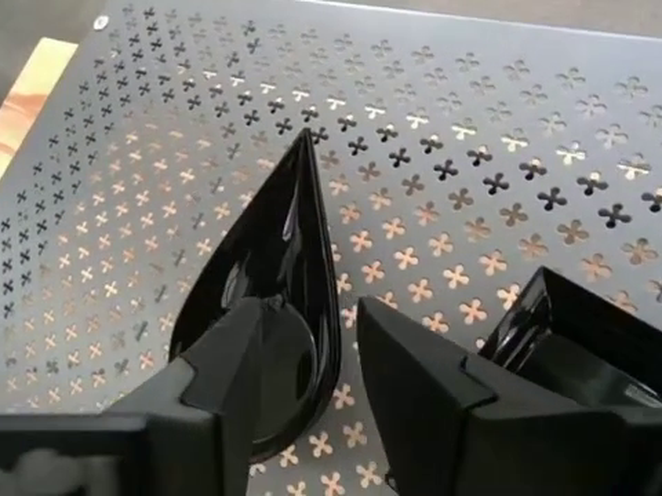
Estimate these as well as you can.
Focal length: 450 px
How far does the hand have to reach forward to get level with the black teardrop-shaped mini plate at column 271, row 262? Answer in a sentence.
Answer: The forward distance from the fingertips along the tool axis to the black teardrop-shaped mini plate at column 271, row 262 is 2.9 centimetres.
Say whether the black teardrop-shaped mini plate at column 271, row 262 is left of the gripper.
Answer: Yes.
